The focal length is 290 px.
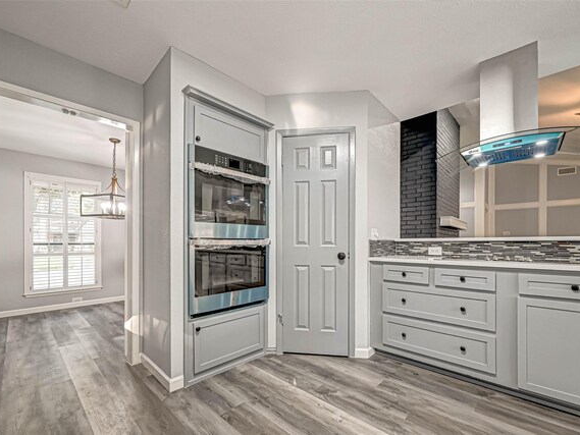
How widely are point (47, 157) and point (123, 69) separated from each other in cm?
360

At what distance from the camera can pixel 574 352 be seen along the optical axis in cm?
182

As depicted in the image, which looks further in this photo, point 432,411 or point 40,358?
point 40,358

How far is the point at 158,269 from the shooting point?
2.45 metres

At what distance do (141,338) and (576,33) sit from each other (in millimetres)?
4257

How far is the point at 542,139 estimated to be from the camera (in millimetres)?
2142

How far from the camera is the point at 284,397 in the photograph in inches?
82.9

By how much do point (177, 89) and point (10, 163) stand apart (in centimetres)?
419

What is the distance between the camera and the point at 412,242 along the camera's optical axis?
3.23 metres

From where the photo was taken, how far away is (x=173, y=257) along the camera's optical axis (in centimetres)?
228

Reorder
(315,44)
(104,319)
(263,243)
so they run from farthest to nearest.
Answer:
1. (104,319)
2. (263,243)
3. (315,44)

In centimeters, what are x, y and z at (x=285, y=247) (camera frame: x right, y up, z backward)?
(-4, -30, -296)

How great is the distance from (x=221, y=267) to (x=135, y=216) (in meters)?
0.95

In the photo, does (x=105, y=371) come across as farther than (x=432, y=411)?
Yes

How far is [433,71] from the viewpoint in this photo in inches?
101

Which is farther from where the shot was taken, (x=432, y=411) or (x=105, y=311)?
(x=105, y=311)

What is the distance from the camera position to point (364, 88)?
112 inches

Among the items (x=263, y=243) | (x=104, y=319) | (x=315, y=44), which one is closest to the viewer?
(x=315, y=44)

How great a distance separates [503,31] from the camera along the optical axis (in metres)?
2.07

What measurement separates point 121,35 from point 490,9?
2.55 m

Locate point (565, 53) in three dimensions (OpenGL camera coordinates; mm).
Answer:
(2203, 1312, -2299)

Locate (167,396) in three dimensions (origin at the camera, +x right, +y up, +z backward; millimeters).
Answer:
(-879, -1293, -2136)

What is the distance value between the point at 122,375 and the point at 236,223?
1.57 meters
